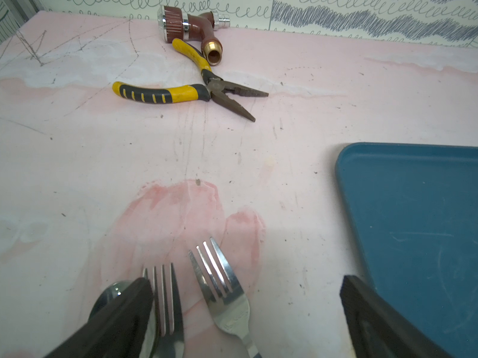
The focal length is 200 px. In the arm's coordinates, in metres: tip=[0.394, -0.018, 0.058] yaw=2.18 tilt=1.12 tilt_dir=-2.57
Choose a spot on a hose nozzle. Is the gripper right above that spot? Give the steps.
Hose nozzle: at (193, 25)
Where the gripper would land: (243, 301)
Error right in the image ≈ -0.070 m
Error up in the image ≈ 0.294 m
Image right, in the arm's axes = (cos(yaw), sin(yaw)) = (cos(2.18), sin(2.18)) = (-0.572, 0.820)
Image up, in the arm's axes = (-sin(yaw), cos(yaw)) = (-0.820, -0.572)
Move = error right · image right + error up · image up = -0.070 · (-0.572, 0.820) + 0.294 · (-0.820, -0.572) = (-0.201, -0.226) m
Target = tip + move = (0.394, -0.018) + (-0.201, -0.226) = (0.193, -0.244) m
Distance to move = √((-0.201)² + (-0.226)²) = 0.302 m
Lined up (within 0.02 m)? 0.302 ≥ 0.02, so no
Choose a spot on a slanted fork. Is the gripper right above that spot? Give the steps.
Slanted fork: at (220, 287)
Where the gripper would land: (243, 301)
Error right in the image ≈ -0.015 m
Error up in the image ≈ 0.007 m
Image right, in the arm's axes = (cos(yaw), sin(yaw)) = (cos(2.18), sin(2.18)) = (-0.572, 0.820)
Image up, in the arm's axes = (-sin(yaw), cos(yaw)) = (-0.820, -0.572)
Move = error right · image right + error up · image up = -0.015 · (-0.572, 0.820) + 0.007 · (-0.820, -0.572) = (0.003, -0.016) m
Target = tip + move = (0.394, -0.018) + (0.003, -0.016) = (0.397, -0.034) m
Distance to move = √(0.003² + (-0.016)²) = 0.016 m
Lined up (within 0.02 m)? 0.016 < 0.02, so yes
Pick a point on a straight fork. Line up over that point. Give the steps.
Straight fork: at (163, 297)
Where the gripper would land: (243, 301)
Error right in the image ≈ -0.050 m
Error up in the image ≈ 0.000 m
Image right, in the arm's axes = (cos(yaw), sin(yaw)) = (cos(2.18), sin(2.18)) = (-0.572, 0.820)
Image up, in the arm's axes = (-sin(yaw), cos(yaw)) = (-0.820, -0.572)
Move = error right · image right + error up · image up = -0.050 · (-0.572, 0.820) + 0.000 · (-0.820, -0.572) = (0.029, -0.041) m
Target = tip + move = (0.394, -0.018) + (0.029, -0.041) = (0.423, -0.059) m
Distance to move = √(0.029² + (-0.041)²) = 0.050 m
Lined up before the move (within 0.02 m)? 0.050 ≥ 0.02, so no
